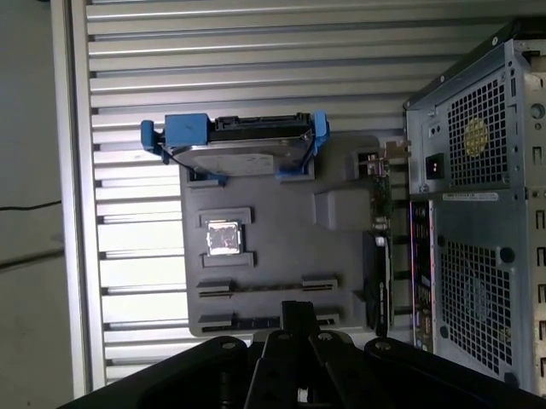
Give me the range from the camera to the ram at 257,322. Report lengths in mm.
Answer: About 357 mm from the camera.
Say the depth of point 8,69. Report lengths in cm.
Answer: Around 117.0 cm.
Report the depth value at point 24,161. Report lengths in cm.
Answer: I'd say 117.1 cm.
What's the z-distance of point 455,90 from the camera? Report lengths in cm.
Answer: I'd estimate 28.5 cm.
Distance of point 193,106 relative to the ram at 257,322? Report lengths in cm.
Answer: Around 24.3 cm.
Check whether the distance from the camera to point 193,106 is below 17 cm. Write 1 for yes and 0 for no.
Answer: 0
